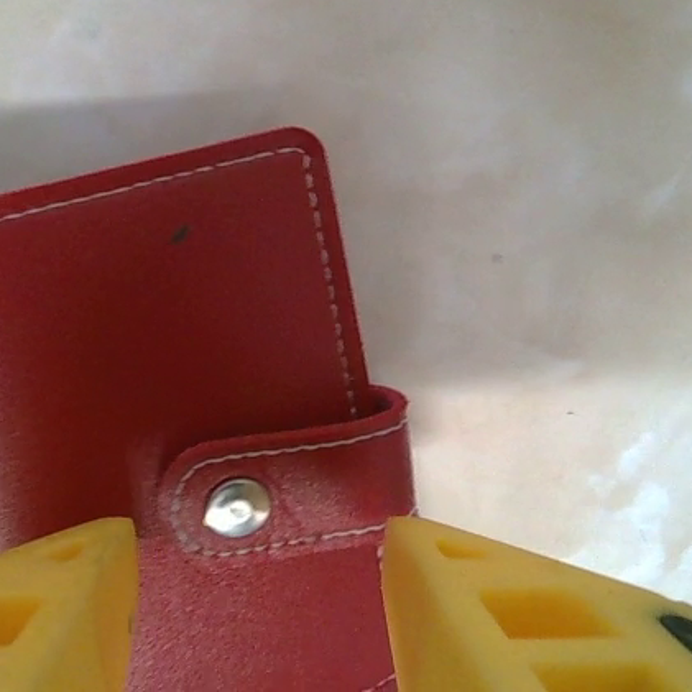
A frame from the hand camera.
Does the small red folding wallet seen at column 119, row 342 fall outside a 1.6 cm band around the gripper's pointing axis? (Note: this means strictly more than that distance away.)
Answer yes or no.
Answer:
yes
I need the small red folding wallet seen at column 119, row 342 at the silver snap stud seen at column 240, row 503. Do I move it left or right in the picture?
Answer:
right
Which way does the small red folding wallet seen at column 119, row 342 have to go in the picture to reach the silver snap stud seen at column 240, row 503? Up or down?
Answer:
down
